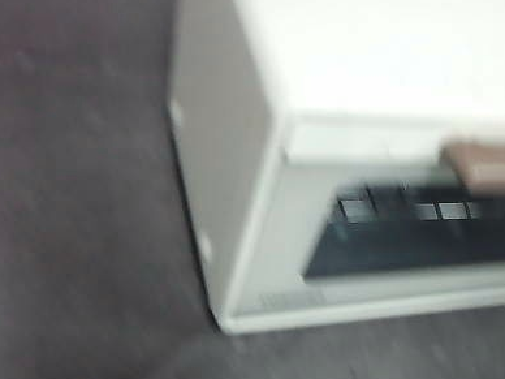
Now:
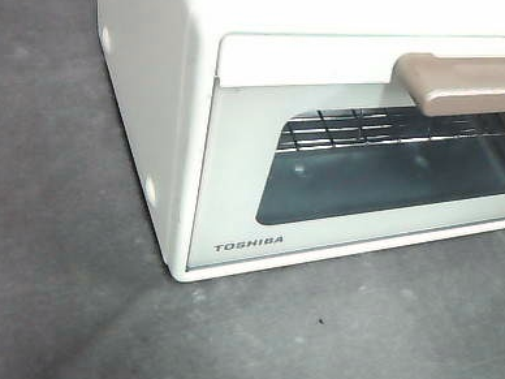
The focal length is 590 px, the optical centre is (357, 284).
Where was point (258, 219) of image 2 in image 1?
[301, 275]
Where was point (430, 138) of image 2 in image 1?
[465, 207]
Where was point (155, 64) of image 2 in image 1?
[220, 134]
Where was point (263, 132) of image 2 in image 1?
[315, 200]
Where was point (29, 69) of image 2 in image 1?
[99, 131]
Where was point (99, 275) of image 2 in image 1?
[149, 321]
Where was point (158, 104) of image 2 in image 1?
[219, 169]
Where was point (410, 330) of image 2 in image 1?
out of view
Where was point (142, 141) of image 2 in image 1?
[200, 200]
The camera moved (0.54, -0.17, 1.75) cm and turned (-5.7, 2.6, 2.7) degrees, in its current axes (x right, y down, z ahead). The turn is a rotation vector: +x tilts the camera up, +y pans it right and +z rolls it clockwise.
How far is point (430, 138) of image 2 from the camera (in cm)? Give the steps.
Match in image 1: (465, 207)
Lens distortion: small
Corrected for the turn = (465, 207) rotated by (5.7, -2.6, -2.7) degrees = (434, 143)
Parallax in y = 143 − 138 = 5 px, too small to triangulate
Depth ≈ 42.4 cm
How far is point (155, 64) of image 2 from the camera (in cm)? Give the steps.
Match in image 1: (220, 134)
Lens distortion: small
Corrected for the turn = (220, 134) rotated by (5.7, -2.6, -2.7) degrees = (178, 75)
Parallax in x = 178 − 155 = 23 px
Pixels from centre = 178 − 357 = -179 px
Depth = (focal length × move right − pixels from centre × move ahead) ÷ parallax = (590 × 0.54 − (-179) × 1.75) ÷ 23 = (318.6 − (-313.25)) ÷ 23 = 631.85 ÷ 23 = 27.5 cm
